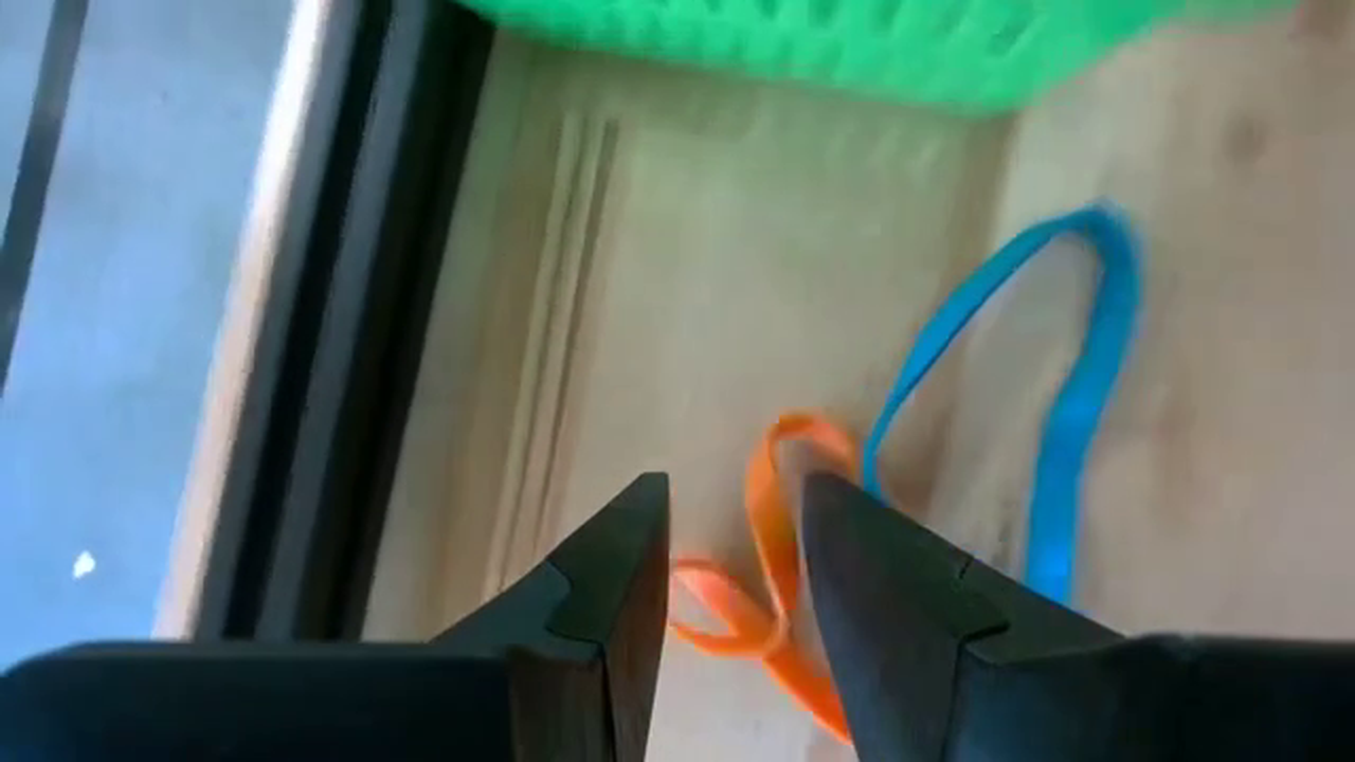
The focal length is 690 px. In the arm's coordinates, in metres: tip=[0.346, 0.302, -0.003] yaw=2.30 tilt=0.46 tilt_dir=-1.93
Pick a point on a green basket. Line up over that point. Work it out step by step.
Green basket: at (966, 53)
Spot straight below the gripper: (748, 504)
Error right in the picture: about 0.032 m
Error up in the picture: about 0.063 m
Picture right, in the arm's axes = (cos(yaw), sin(yaw)) = (cos(2.30), sin(2.30)) = (-0.666, 0.746)
Picture up, in the arm's axes = (-sin(yaw), cos(yaw)) = (-0.746, -0.666)
Move = error right * picture right + error up * picture up = 0.032 * (-0.666, 0.746) + 0.063 * (-0.746, -0.666) = (-0.068, -0.018) m
Goal = tip + move = (0.346, 0.302) + (-0.068, -0.018) = (0.278, 0.284) m
Distance to move = sqrt((-0.068)^2 + (-0.018)^2) = 0.070 m
Lined up before moving (within 0.02 m)? 0.070 >= 0.02, so no
